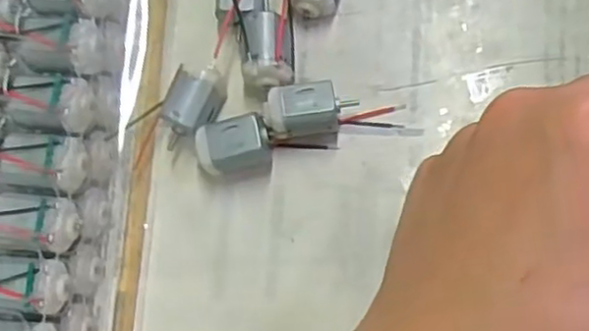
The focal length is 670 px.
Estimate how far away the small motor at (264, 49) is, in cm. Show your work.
Edges: (258, 11), (263, 98)
Actual size ≈ 3.4 cm
Size in the image = √((263 − 258)² + (98 − 11)²) = 87 px
Depth = focal length × actual size ÷ size in the image = 670 × 3.4 ÷ 87 = 26.2 cm
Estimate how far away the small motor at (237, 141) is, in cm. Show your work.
Edges: (196, 158), (269, 140)
Actual size ≈ 2.9 cm
Size in the image = √((269 − 196)² + (158 − 140)²) = 75 px
Depth = focal length × actual size ÷ size in the image = 670 × 2.9 ÷ 75 = 25.9 cm
